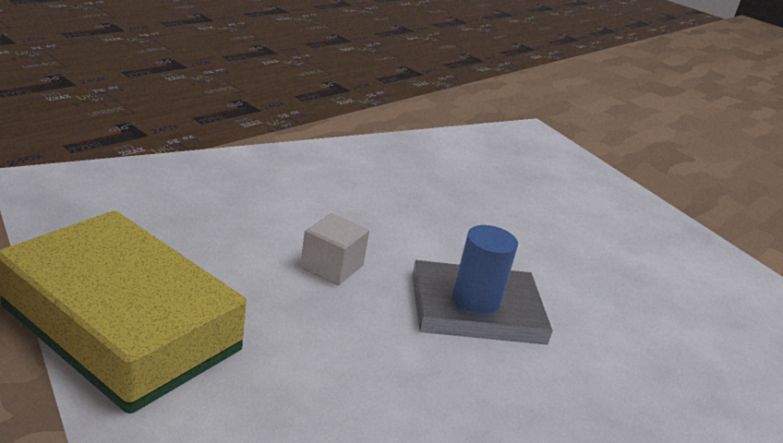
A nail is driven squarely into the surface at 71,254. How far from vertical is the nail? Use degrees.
About 0°

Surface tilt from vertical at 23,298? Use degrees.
About 0°

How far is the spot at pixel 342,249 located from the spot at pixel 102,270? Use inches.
About 5 inches

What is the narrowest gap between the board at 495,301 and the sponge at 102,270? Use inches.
About 4 inches

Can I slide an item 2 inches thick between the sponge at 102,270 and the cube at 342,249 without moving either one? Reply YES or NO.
YES

